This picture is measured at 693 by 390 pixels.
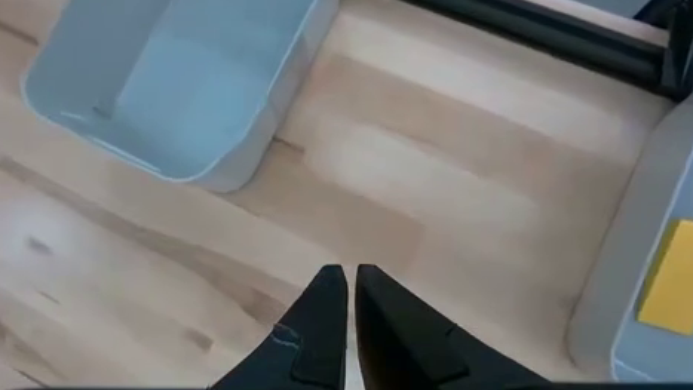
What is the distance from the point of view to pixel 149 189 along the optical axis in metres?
0.341

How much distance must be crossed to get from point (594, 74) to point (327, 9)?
0.182 meters

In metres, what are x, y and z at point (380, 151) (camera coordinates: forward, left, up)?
(0.332, -0.023, 0.029)

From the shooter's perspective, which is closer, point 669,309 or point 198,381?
point 669,309

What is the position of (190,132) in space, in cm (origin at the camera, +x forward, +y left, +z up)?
(34.4, 11.4, 4.5)

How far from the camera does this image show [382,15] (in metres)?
0.351

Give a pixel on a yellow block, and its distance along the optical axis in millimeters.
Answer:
[686, 273], 282 millimeters

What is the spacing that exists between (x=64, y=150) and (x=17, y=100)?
64mm

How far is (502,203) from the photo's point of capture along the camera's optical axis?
1.046ft

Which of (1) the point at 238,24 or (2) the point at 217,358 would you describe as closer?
(2) the point at 217,358

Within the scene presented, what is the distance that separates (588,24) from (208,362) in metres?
0.332

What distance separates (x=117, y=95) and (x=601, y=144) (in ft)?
1.113

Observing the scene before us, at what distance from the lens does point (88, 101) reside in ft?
1.068

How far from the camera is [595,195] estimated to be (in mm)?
315

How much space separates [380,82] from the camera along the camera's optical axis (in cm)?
34.2

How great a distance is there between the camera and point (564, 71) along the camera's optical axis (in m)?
0.332

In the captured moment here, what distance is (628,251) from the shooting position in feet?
0.847
